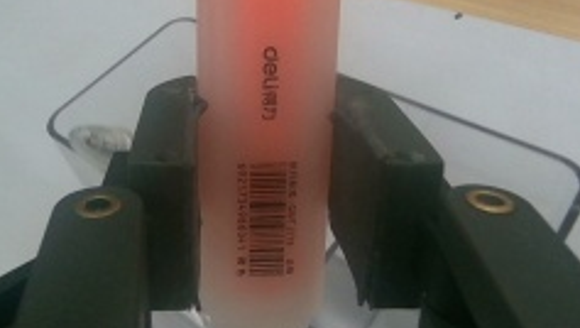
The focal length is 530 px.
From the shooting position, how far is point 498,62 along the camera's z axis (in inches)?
11.56

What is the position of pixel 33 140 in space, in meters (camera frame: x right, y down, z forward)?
(-0.145, -0.013, 0.285)

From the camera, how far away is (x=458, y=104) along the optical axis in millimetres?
277

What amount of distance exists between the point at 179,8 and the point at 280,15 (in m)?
0.291

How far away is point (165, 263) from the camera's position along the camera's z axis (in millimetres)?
77

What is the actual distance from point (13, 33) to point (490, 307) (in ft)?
1.262

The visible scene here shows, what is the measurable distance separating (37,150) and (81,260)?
24.9cm

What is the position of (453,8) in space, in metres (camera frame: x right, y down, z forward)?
(0.108, -0.104, 0.362)

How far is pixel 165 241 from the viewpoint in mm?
76

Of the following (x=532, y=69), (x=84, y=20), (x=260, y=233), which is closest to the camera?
(x=260, y=233)

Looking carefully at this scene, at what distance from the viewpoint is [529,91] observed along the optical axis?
278 mm

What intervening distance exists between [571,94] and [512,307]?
25.1 centimetres

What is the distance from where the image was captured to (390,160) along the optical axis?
7.6cm

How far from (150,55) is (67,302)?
12.7 cm

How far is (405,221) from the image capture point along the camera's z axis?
0.255ft

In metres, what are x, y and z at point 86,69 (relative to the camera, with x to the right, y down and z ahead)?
(-0.128, -0.059, 0.320)

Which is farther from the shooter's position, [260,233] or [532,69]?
[532,69]

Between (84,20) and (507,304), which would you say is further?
(84,20)

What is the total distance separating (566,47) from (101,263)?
0.980 ft

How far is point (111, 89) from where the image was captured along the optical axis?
6.34 inches

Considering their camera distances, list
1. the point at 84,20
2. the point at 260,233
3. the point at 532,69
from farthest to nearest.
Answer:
the point at 84,20, the point at 532,69, the point at 260,233

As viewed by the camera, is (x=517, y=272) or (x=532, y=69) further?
(x=532, y=69)

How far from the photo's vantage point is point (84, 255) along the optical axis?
61mm
